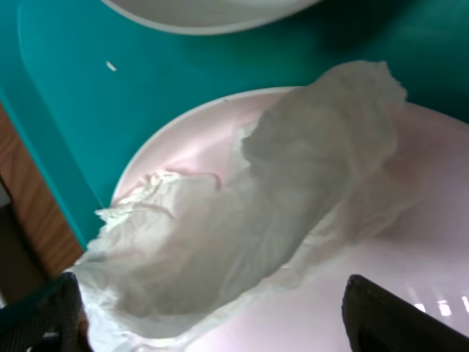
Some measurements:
The displacement from the fingertips to the teal tray near (88,110) in the end-effector frame is 0.066 m to the left, 0.032 m up and 0.096 m forward.
